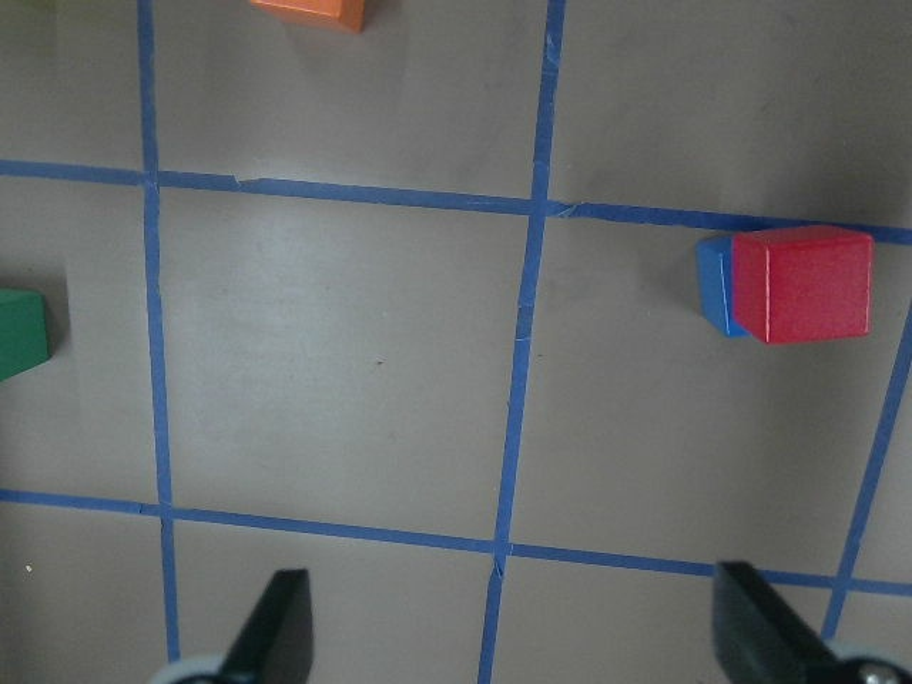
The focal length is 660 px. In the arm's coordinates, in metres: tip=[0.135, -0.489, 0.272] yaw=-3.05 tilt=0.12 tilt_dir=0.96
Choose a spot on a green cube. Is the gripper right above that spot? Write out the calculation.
Green cube: pixel (23, 334)
Going straight down, the gripper lands at: (511, 344)
Error right in the picture: about -0.316 m
Error up in the picture: about 0.015 m
Picture right, in the arm's axes = (cos(yaw), sin(yaw)) = (cos(-3.05), sin(-3.05)) = (-0.996, -0.091)
Picture up, in the arm's axes = (-sin(yaw), cos(yaw)) = (0.091, -0.996)
Move = error right * picture right + error up * picture up = -0.316 * (-0.996, -0.091) + 0.015 * (0.091, -0.996) = (0.316, 0.014) m
New position = tip + move = (0.135, -0.489) + (0.316, 0.014) = (0.451, -0.475) m
Length of the move = sqrt(0.316^2 + 0.014^2) = 0.316 m
Lined up (within 0.02 m)? 0.316 >= 0.02, so no
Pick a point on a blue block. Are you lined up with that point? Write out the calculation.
Blue block: pixel (714, 252)
Going straight down, the gripper lands at: (511, 344)
Error right in the picture: about 0.113 m
Error up in the picture: about 0.060 m
Picture right, in the arm's axes = (cos(yaw), sin(yaw)) = (cos(-3.05), sin(-3.05)) = (-0.996, -0.091)
Picture up, in the arm's axes = (-sin(yaw), cos(yaw)) = (0.091, -0.996)
Move = error right * picture right + error up * picture up = 0.113 * (-0.996, -0.091) + 0.060 * (0.091, -0.996) = (-0.107, -0.070) m
New position = tip + move = (0.135, -0.489) + (-0.107, -0.070) = (0.028, -0.559) m
Length of the move = sqrt((-0.107)^2 + (-0.070)^2) = 0.128 m
Lined up (within 0.02 m)? 0.128 >= 0.02, so no
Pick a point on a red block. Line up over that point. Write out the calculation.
Red block: pixel (802, 278)
Going straight down, the gripper lands at: (511, 344)
Error right in the picture: about 0.137 m
Error up in the picture: about 0.052 m
Picture right, in the arm's axes = (cos(yaw), sin(yaw)) = (cos(-3.05), sin(-3.05)) = (-0.996, -0.091)
Picture up, in the arm's axes = (-sin(yaw), cos(yaw)) = (0.091, -0.996)
Move = error right * picture right + error up * picture up = 0.137 * (-0.996, -0.091) + 0.052 * (0.091, -0.996) = (-0.132, -0.064) m
New position = tip + move = (0.135, -0.489) + (-0.132, -0.064) = (0.003, -0.553) m
Length of the move = sqrt((-0.132)^2 + (-0.064)^2) = 0.147 m
Lined up already (within 0.02 m)? 0.147 >= 0.02, so no
